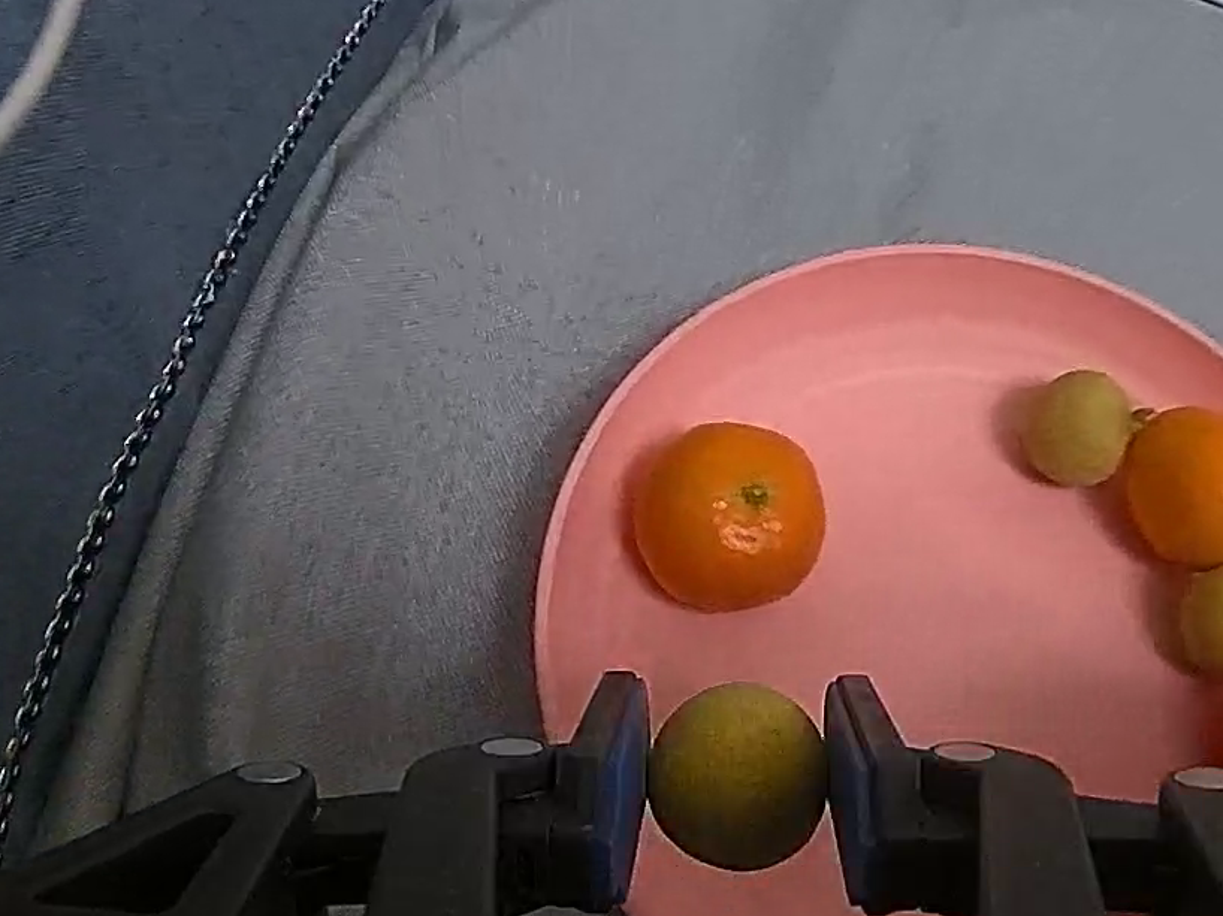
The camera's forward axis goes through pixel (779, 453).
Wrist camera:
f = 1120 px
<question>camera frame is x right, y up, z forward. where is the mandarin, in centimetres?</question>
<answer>-0.3, -1.7, 22.1</answer>
